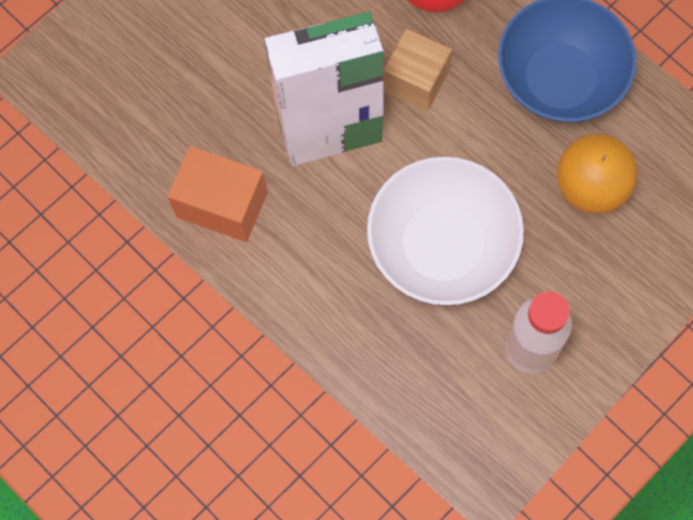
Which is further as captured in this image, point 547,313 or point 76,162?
point 76,162

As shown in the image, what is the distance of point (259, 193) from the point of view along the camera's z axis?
109.3 centimetres

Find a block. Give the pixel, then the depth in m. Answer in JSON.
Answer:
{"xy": [218, 193], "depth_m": 1.072}

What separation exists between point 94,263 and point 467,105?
0.35 m

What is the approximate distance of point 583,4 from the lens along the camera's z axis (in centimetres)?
113.3

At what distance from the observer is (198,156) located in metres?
1.08

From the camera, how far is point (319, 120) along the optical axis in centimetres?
105.8

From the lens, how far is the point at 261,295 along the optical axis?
109.8cm

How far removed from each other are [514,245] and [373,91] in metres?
0.18

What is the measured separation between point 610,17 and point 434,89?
167mm

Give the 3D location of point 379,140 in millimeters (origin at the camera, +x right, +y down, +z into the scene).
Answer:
(29, -104, 1132)

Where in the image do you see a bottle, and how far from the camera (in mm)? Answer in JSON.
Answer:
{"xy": [538, 332], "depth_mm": 978}

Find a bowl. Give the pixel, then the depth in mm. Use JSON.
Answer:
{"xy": [567, 58], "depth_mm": 1154}

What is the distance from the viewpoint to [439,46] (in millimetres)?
1115

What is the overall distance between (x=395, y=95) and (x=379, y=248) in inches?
5.95

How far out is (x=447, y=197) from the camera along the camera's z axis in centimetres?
111.3

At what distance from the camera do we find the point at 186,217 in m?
1.11

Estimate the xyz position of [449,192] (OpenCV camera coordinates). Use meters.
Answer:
(0.089, -0.058, 1.111)
